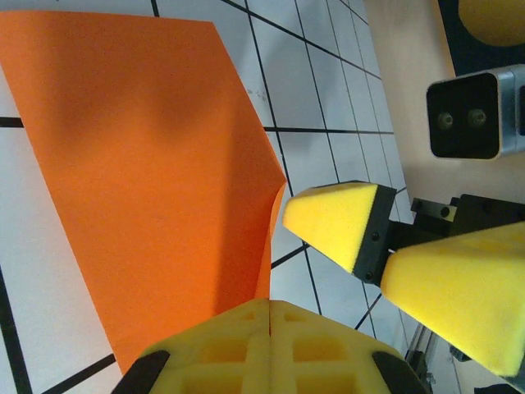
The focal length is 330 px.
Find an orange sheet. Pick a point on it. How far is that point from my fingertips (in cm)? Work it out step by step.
Where the fingertips would meet: at (265, 317), depth ~ 9.4 cm
Orange sheet: at (162, 176), depth ~ 14.5 cm
Forward = object depth - fingertip depth = 14.5 - 9.4 = 5.1 cm
Right of the fingertips ~ -4.5 cm
Down from the fingertips ~ -4.4 cm
Total distance = sqrt(forward**2 + right**2 + down**2) = sqrt(5.1**2 + (-4.5)**2 + (-4.4)**2) = 8.1 cm
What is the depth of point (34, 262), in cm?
11.8
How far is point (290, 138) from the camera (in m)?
0.284
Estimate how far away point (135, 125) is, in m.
0.143
